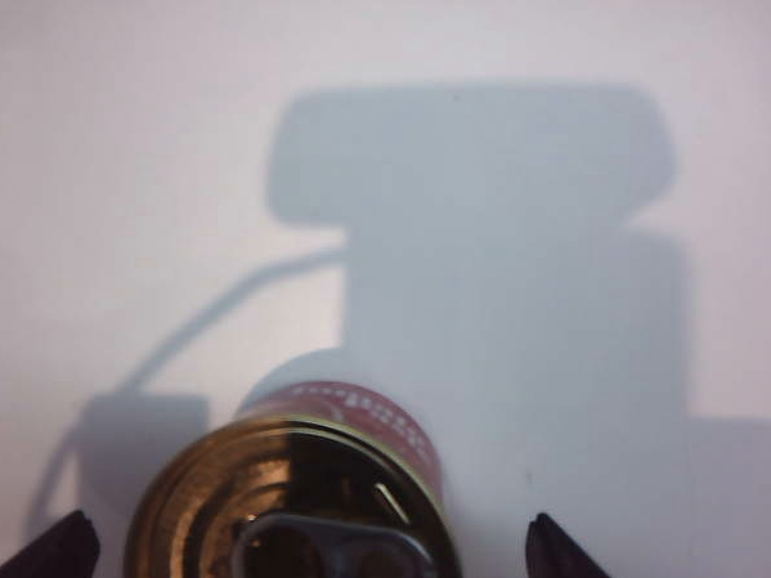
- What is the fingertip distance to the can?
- 0.5cm in a straight line.
